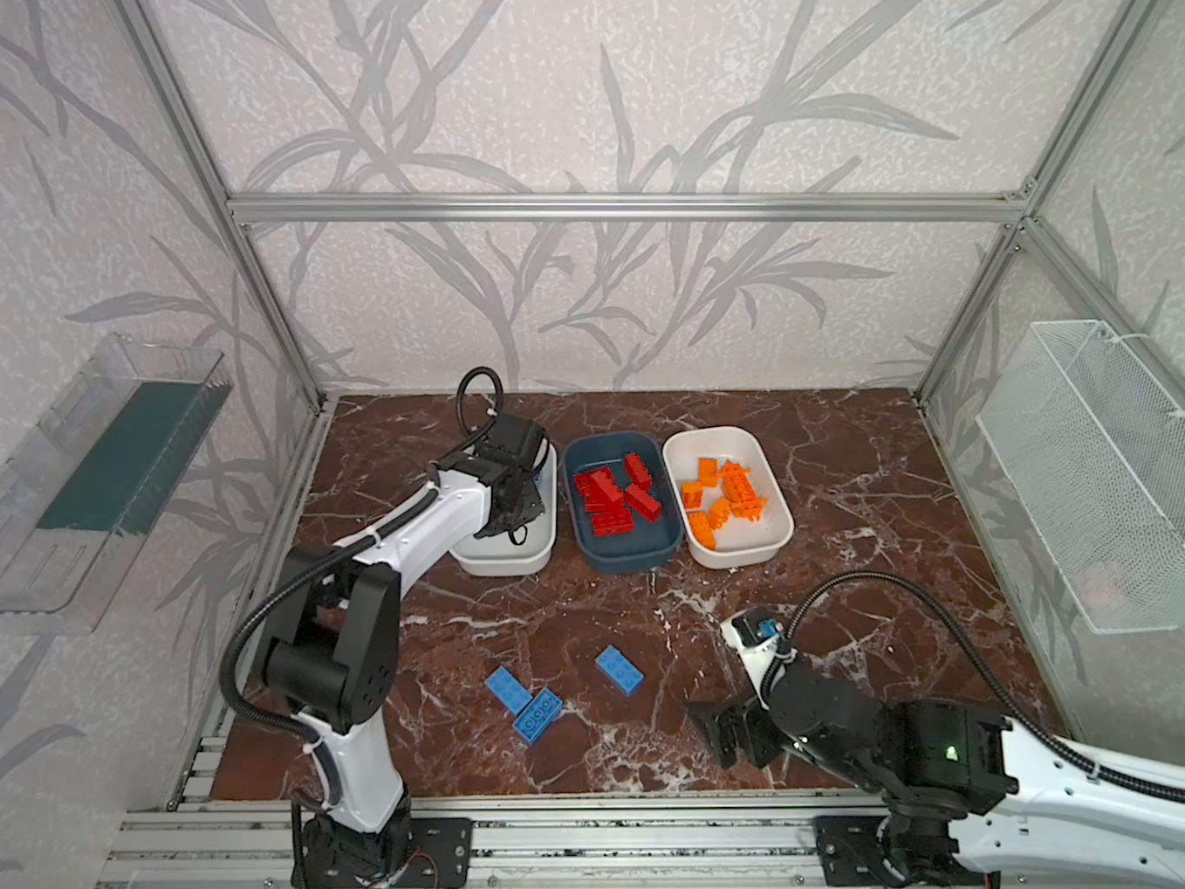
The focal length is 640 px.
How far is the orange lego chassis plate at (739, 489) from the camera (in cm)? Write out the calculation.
True size ≈ 11.3 cm
Edge pixels: (724, 459), (754, 519)
Apparent size = √((754 - 724)² + (519 - 459)²) = 67 px
Distance from the camera = focal length × true size / apparent size = 640 × 11.3 / 67 = 107.9 cm
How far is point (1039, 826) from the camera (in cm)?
58.7
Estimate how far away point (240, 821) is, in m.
0.79
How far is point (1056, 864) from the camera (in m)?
0.57
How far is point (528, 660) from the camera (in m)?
0.91
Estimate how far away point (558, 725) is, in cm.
84.5
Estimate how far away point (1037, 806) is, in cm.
48.3
